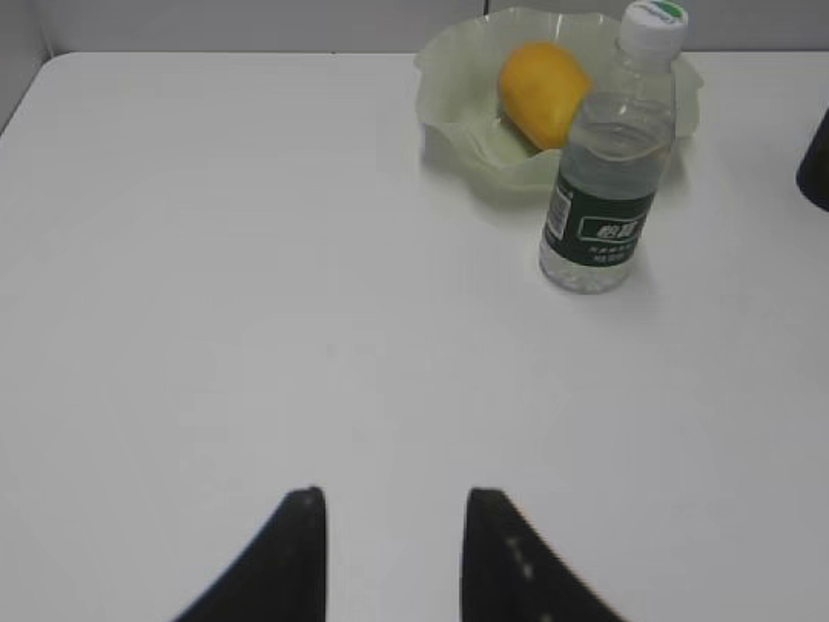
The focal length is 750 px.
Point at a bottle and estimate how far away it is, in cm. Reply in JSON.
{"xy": [624, 129], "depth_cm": 39.9}
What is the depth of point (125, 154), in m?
0.577
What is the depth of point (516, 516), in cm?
10.7
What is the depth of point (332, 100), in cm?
63.1
